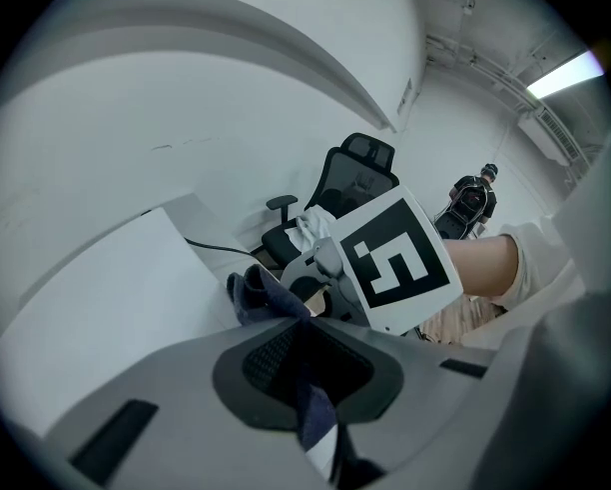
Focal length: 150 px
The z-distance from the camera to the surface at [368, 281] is 9 centimetres.
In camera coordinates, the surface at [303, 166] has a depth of 105 centimetres.
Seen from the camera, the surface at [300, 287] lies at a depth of 16 centimetres.
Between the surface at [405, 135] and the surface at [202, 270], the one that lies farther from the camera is the surface at [405, 135].
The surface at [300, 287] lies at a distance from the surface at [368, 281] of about 9 centimetres.
